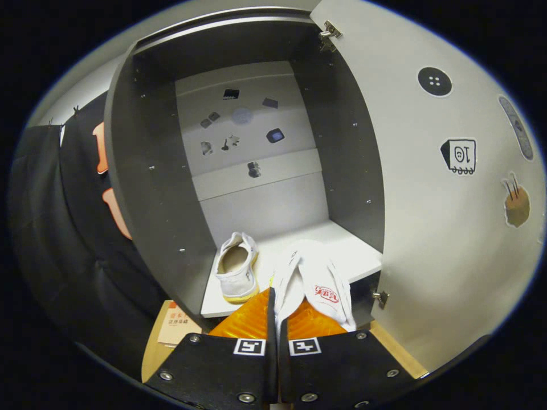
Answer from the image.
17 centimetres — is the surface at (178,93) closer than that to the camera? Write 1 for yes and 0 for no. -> 0
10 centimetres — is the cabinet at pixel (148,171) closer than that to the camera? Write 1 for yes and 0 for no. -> 0
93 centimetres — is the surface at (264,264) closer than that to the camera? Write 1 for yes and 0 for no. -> 1
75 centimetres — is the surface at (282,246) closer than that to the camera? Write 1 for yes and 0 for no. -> 1
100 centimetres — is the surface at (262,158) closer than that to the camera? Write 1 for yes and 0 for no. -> 1
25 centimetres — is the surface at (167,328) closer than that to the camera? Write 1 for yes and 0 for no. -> 0
